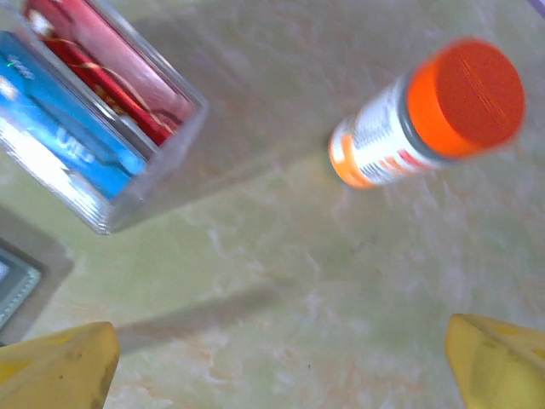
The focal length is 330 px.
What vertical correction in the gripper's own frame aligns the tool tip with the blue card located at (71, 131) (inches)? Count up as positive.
1.4
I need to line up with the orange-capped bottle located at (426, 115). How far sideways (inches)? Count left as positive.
-2.6
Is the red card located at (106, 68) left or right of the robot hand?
left
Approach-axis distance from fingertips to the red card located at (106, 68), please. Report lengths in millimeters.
100
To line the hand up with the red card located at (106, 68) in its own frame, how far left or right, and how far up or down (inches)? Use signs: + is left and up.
(3.2, 2.6)
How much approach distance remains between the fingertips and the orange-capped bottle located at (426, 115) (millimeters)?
83
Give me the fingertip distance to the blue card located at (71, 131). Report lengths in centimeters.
14.4
